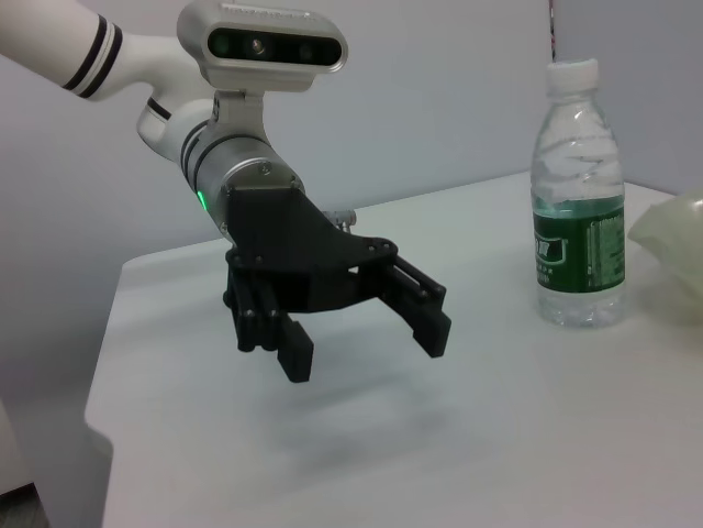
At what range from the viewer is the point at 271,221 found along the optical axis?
33.9 cm

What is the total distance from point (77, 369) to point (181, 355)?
1.349 feet

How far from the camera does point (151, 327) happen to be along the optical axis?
588mm

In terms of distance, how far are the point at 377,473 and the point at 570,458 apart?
0.10m

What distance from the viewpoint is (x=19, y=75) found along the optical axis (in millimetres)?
740

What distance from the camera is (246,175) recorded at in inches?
14.00

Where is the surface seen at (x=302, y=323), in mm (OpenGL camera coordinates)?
(-46, -48, -546)

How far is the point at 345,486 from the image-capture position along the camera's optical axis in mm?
342

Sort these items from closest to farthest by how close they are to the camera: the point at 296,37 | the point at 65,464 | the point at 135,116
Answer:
1. the point at 296,37
2. the point at 135,116
3. the point at 65,464

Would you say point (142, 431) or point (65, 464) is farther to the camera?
point (65, 464)

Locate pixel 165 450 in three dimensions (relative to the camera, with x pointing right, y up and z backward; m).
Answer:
(-0.116, -0.110, -0.400)

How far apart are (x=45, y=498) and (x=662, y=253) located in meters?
0.84

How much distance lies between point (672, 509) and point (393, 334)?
240 millimetres

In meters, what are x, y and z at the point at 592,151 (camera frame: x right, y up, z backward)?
(0.147, 0.072, -0.423)

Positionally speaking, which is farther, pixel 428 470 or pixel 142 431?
pixel 142 431

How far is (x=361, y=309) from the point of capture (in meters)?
0.55

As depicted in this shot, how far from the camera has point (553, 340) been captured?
455mm

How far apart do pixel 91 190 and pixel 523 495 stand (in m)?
0.65

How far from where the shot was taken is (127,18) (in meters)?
0.75

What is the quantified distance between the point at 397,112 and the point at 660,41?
0.31 meters

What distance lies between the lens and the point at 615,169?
43.1cm

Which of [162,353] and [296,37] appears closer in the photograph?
[296,37]

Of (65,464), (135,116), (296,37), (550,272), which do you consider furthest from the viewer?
(65,464)
